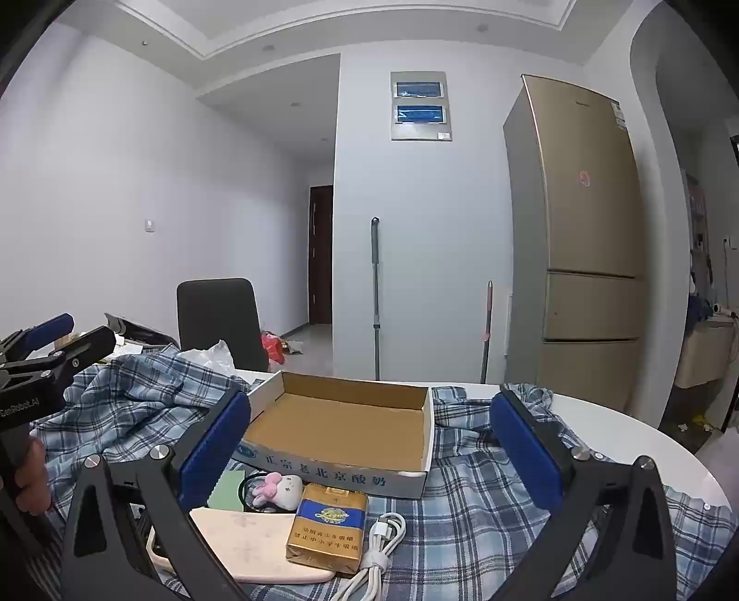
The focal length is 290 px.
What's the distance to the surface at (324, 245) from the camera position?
About 4221 mm
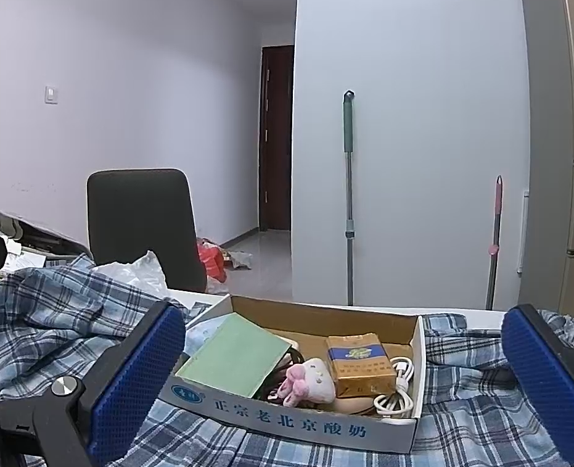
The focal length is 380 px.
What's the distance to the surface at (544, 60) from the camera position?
About 940 mm
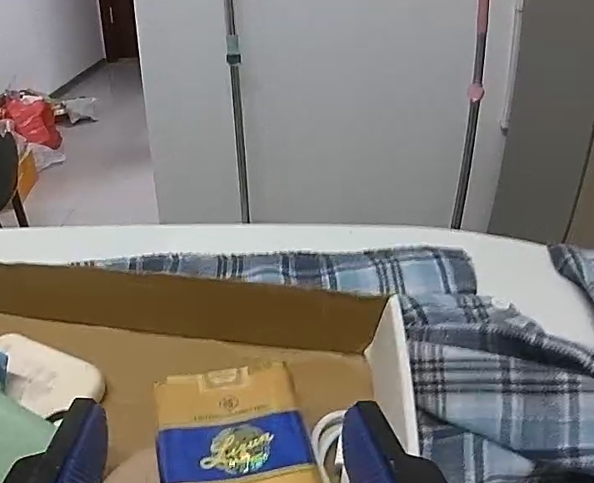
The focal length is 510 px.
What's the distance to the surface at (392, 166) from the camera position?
About 1328 mm
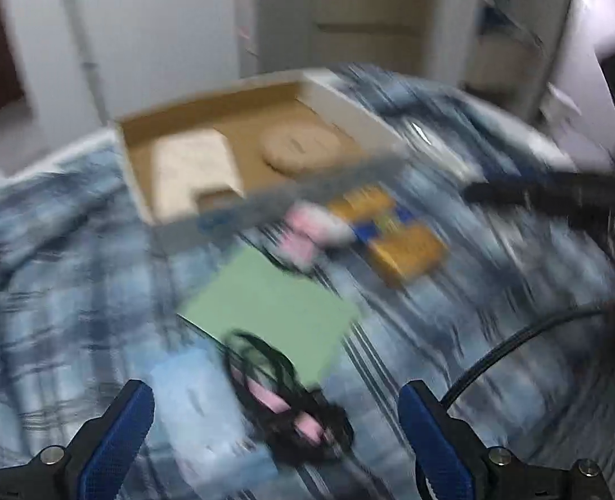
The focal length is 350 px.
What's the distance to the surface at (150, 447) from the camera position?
About 152 mm
